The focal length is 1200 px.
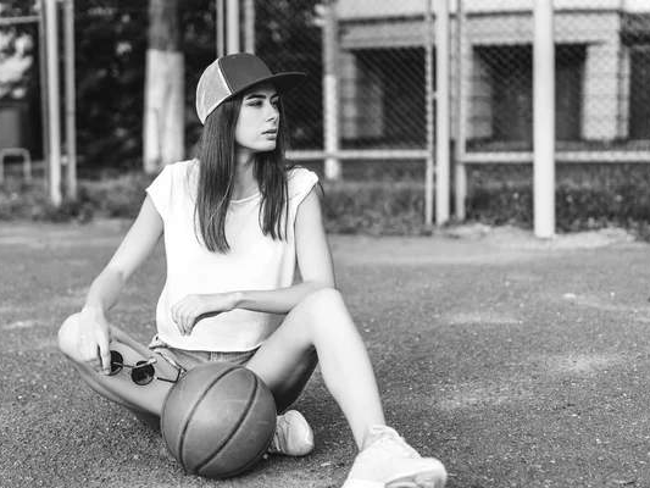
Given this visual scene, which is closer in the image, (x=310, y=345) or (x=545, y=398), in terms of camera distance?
(x=310, y=345)

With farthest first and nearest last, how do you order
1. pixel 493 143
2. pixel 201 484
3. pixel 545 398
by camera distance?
pixel 493 143, pixel 545 398, pixel 201 484

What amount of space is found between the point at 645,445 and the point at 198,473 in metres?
1.56

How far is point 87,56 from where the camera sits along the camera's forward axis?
16618 millimetres

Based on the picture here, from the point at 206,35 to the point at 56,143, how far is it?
157 inches

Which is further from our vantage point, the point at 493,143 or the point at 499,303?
the point at 493,143

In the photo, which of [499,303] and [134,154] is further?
[134,154]

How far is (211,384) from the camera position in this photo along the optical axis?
149 inches

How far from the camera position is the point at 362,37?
15.0 meters

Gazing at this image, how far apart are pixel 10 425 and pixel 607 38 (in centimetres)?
986

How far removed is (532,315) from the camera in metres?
6.60

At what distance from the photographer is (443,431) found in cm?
442

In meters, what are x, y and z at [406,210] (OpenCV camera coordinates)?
(0.75, -0.31, 11.02)

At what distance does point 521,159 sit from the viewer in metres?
10.1

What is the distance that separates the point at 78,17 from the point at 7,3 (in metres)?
1.06

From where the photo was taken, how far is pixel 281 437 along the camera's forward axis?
4092mm

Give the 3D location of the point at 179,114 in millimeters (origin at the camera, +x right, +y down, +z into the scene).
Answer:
(-1584, -1418, 13074)

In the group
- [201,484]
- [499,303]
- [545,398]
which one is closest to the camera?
[201,484]

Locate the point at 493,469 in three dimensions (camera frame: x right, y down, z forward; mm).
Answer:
(557, 745, 3953)

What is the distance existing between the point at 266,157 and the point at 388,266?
14.4 ft

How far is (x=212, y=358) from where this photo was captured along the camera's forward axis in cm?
428

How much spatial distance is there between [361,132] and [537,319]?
8370 millimetres

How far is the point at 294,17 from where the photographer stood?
46.7ft
